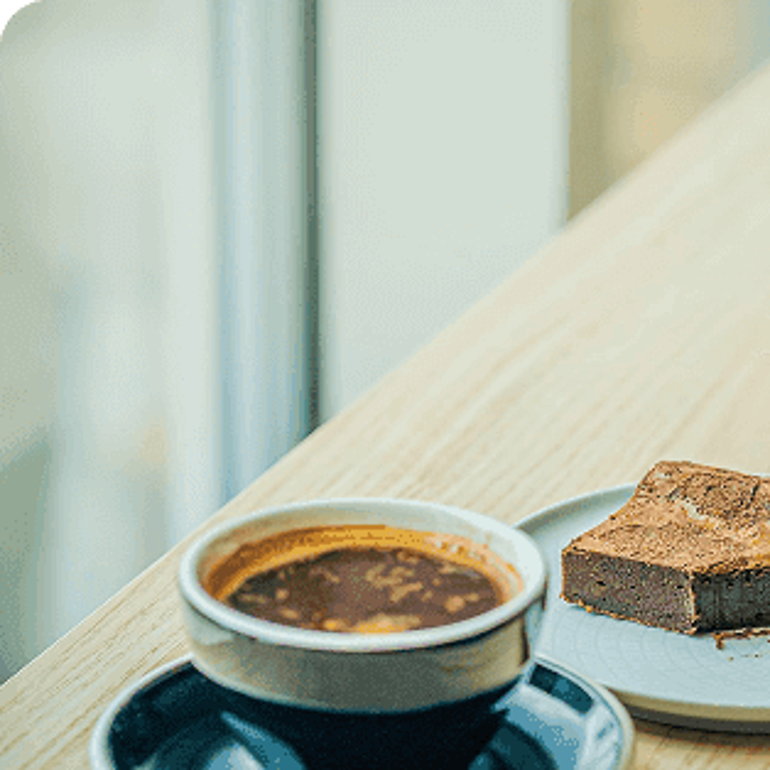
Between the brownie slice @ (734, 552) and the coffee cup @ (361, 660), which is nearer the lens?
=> The coffee cup
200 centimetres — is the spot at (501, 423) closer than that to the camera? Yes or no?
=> Yes
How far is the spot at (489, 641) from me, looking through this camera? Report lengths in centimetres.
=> Approx. 56 centimetres
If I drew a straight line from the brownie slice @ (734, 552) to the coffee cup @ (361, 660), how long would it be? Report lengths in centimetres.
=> Approx. 18 centimetres
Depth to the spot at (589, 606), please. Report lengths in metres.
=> Approx. 0.71 metres
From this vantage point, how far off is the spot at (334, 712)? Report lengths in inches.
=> Approx. 22 inches
